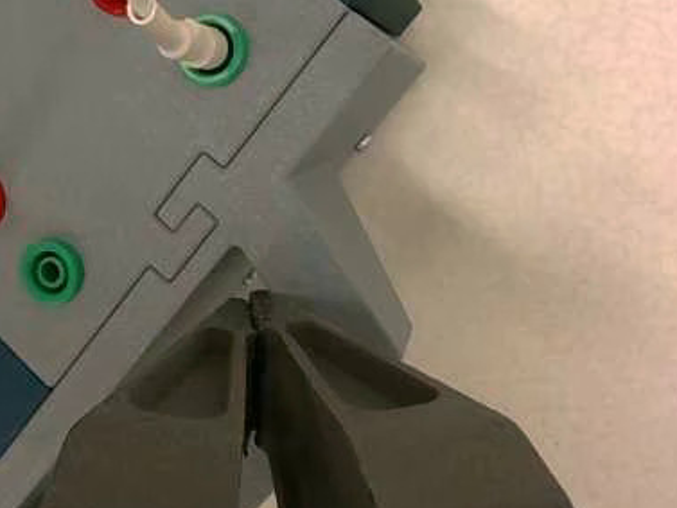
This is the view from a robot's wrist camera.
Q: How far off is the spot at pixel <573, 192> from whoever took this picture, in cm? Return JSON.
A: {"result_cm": 22.7}
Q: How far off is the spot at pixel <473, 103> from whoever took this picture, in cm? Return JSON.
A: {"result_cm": 22.6}
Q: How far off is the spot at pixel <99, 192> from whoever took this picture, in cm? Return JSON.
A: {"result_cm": 15.6}
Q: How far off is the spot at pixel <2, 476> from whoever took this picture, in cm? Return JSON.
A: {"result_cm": 17.4}
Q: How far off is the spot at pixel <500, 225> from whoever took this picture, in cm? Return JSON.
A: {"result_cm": 23.2}
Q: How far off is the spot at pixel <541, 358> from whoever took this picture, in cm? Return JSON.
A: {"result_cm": 23.7}
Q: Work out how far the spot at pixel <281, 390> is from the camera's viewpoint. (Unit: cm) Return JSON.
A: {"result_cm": 11.4}
